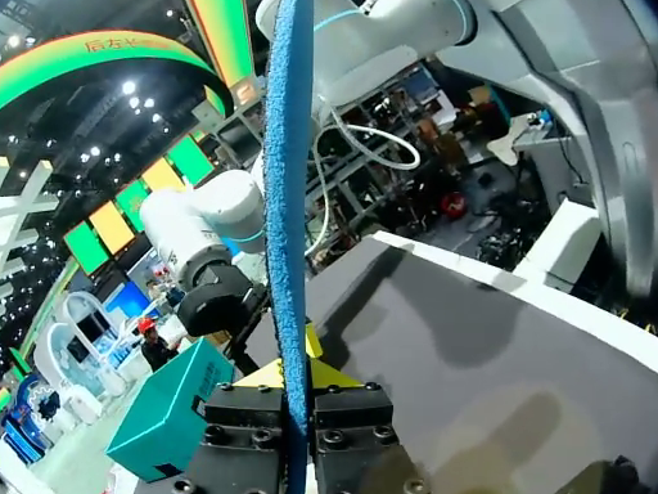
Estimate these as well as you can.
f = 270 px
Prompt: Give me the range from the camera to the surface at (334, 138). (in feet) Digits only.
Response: 7.5

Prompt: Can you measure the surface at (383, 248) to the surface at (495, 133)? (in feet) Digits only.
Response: 12.1

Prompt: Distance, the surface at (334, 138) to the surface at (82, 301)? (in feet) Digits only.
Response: 18.9

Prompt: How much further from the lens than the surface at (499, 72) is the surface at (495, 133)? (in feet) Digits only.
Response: 9.4

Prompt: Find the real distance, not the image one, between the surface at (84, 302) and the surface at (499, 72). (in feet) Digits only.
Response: 21.5

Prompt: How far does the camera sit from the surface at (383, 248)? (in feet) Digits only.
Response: 2.7

